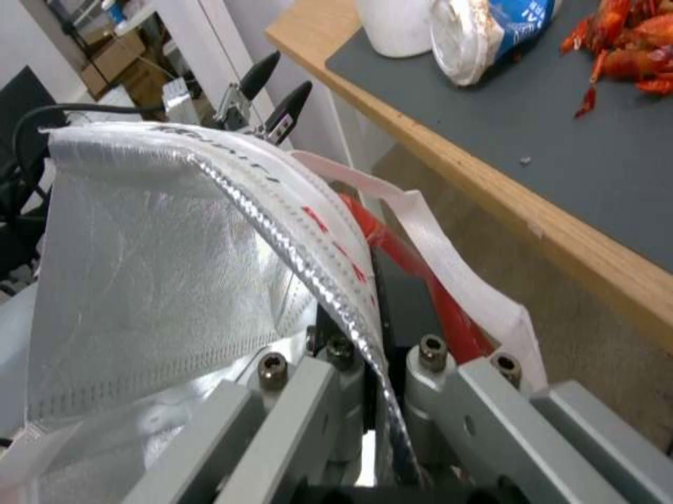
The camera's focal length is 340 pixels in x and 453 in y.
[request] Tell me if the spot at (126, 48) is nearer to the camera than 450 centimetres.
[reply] yep
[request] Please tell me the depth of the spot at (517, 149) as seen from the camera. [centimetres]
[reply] 31.1 centimetres
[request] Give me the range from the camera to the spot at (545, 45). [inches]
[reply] 14.0 inches
